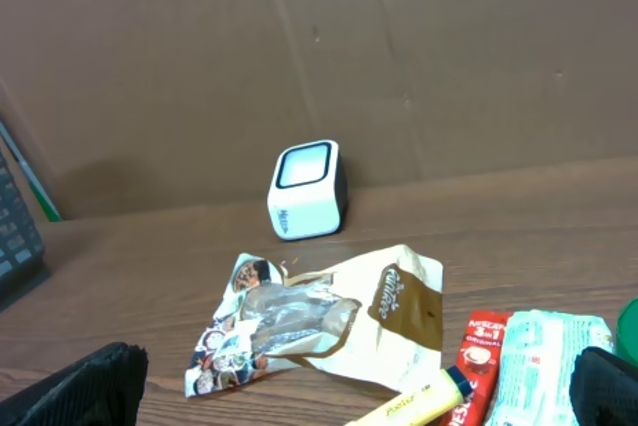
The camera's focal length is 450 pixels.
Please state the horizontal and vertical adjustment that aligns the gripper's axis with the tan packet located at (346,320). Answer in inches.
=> left 0.5 inches / down 6.2 inches
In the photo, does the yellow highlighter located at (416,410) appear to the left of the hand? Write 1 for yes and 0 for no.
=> 0
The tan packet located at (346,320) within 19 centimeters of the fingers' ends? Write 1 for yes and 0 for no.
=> 0
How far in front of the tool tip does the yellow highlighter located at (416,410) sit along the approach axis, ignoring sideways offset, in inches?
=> 4.9 inches
